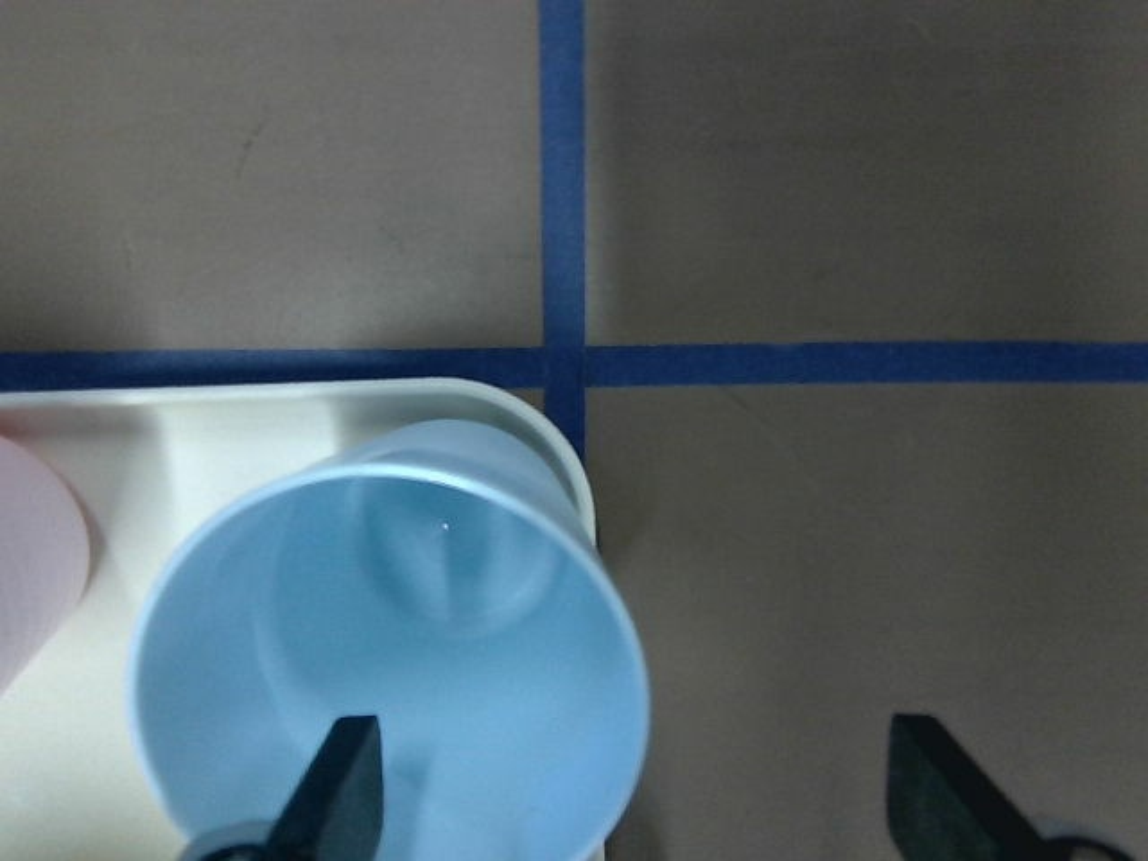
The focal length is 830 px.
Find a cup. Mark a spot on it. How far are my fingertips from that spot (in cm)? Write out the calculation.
Where the fingertips would meet: at (643, 732), depth: about 16.0 cm
Cup: at (417, 582), depth: about 20.6 cm
Ahead = object depth - fingertip depth = 20.6 - 16.0 = 4.6 cm
Right of the fingertips: about -5.2 cm
Down from the fingertips: about -2.1 cm
Total distance = sqrt(ahead^2 + right^2 + down^2) = sqrt(4.6^2 + (-5.2)^2 + (-2.1)^2) = 7.3 cm
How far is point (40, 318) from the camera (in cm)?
19.0
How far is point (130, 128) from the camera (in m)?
0.182
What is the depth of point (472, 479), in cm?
12.3
